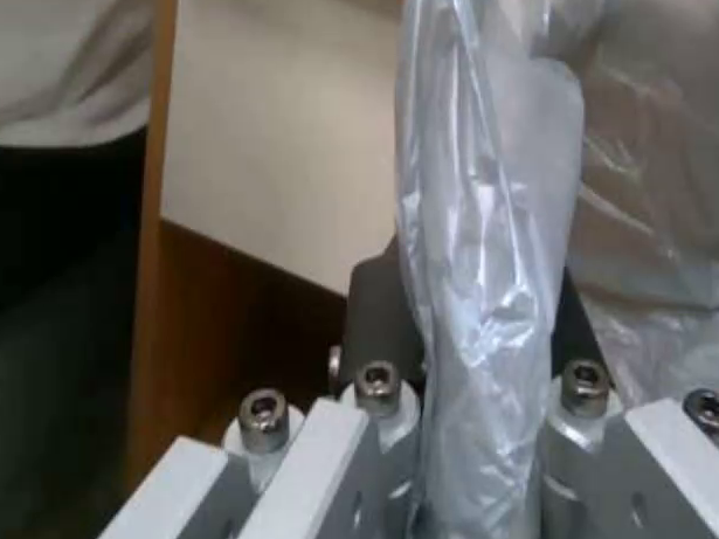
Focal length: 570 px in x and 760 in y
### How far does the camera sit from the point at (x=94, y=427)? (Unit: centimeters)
Approximately 54 cm.

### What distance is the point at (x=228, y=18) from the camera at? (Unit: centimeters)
Approximately 32 cm.

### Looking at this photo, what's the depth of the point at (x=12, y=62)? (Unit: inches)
Approximately 12 in.

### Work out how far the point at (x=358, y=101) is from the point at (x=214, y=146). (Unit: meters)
Approximately 0.09 m.

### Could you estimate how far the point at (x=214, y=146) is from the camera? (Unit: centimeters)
Approximately 35 cm.

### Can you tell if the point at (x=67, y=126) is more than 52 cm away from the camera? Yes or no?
No.

